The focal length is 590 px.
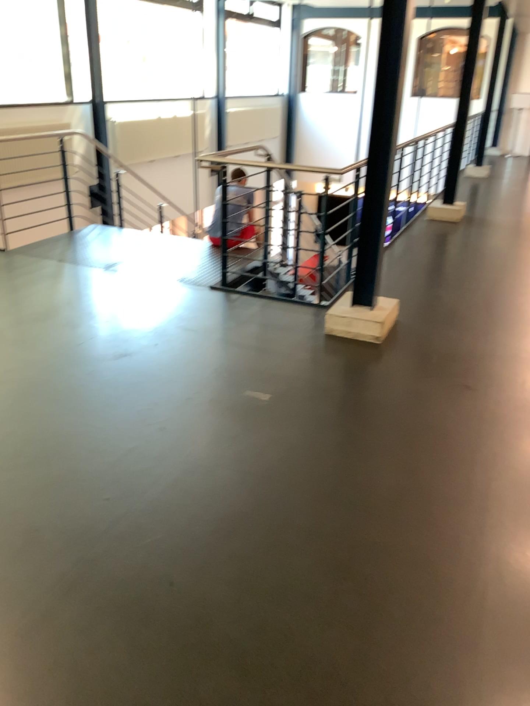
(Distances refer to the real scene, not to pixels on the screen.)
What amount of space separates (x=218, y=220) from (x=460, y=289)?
6.74ft

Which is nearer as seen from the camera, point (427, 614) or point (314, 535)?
point (427, 614)

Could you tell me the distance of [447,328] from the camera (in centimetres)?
408

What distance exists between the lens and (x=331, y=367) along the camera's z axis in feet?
11.4

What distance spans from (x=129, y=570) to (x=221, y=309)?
2.52m

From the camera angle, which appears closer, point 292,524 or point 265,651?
point 265,651

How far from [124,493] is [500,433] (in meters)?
1.78

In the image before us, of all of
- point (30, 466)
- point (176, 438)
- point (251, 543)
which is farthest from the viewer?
point (176, 438)

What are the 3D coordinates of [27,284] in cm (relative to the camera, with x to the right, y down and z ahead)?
(-190, -49, 473)

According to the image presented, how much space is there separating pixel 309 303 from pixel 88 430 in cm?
213

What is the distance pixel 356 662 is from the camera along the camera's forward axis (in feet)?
5.61

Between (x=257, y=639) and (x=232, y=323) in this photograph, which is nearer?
(x=257, y=639)

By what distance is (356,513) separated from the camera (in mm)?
2295

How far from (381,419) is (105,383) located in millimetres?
1485

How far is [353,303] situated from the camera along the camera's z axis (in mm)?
4000

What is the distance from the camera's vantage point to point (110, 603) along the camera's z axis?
1.86 metres

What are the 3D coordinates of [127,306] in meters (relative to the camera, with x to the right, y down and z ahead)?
(-1.00, -0.29, 4.30)

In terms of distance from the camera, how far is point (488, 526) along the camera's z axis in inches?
88.2

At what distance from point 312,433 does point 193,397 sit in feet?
2.23

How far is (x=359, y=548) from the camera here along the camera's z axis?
212 cm

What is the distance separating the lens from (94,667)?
1.66 metres

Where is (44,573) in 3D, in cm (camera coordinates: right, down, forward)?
(-73, 76, 197)

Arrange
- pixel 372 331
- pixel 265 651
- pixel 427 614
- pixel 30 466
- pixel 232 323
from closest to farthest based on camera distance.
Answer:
pixel 265 651 < pixel 427 614 < pixel 30 466 < pixel 372 331 < pixel 232 323
